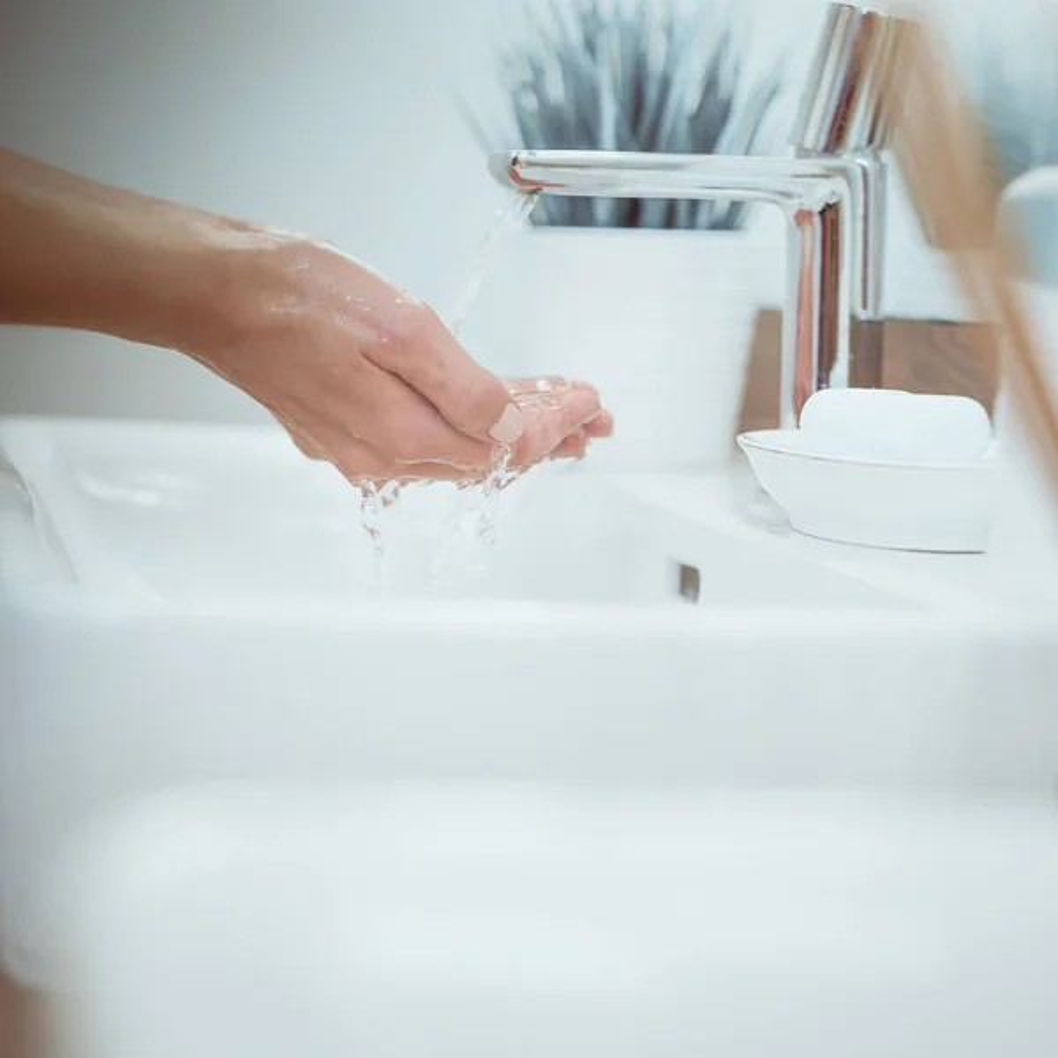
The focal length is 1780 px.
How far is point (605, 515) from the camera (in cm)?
95.5
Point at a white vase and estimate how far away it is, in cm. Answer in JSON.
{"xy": [635, 330], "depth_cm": 99.4}
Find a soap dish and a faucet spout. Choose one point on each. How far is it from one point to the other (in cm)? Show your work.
Soap dish: at (873, 496), depth ~ 73.9 cm
Faucet spout: at (755, 182), depth ~ 82.6 cm
Gap across the image ~ 15.2 cm
Depth gap = 82.6 - 73.9 = 8.7 cm
Total distance = sqrt(gap across the image**2 + depth gap**2) = sqrt(15.2**2 + 8.7**2) = 17.5 cm
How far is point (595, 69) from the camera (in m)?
1.04
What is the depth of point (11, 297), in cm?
62.1
